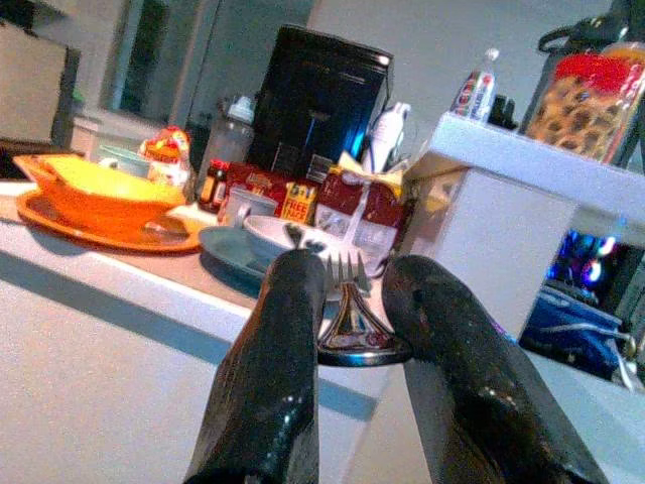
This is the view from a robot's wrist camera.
Operator: Compute the depth of point column 284, row 69 in camera coordinates. In centimeters, please. Roughly is fine.
Robot: That's 90 centimetres.
Operator: Report the point-to-point distance between point column 581, row 177 and point column 73, row 307. In centimeters, please. Roughly is fine.
Robot: 49 centimetres or so.
Operator: Distance of point column 587, row 318 from camera < 37 centimetres?
Robot: No
Operator: Find the distance between point column 581, row 177 and the camera. In centimeters, please. Roughly is fine.
Robot: Roughly 32 centimetres from the viewpoint.
Operator: Work out how far point column 159, row 289 is from the camera's viewpoint. In centimeters, please. Roughly is fine.
Robot: Looks like 39 centimetres.
Operator: Distance between point column 587, row 318 and point column 2, row 233 please
In centimeters, please. Roughly is fine.
Robot: Just about 106 centimetres.
Operator: What's the depth to point column 73, row 307 (centimeters)? Roughly is fine.
Robot: 42 centimetres, roughly.
